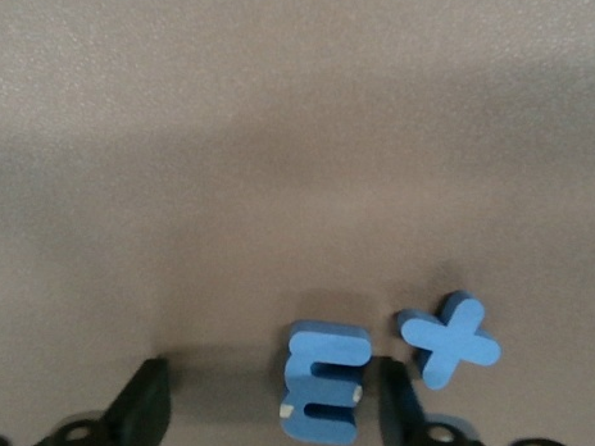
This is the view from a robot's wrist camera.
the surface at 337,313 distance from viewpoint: 0.15 m.
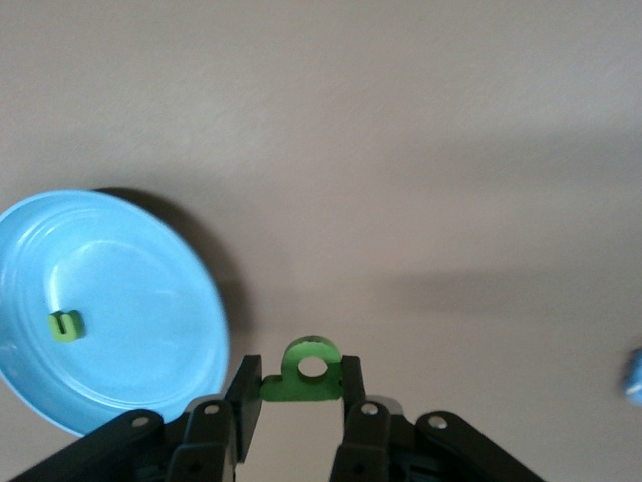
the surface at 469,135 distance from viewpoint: 0.23 m.
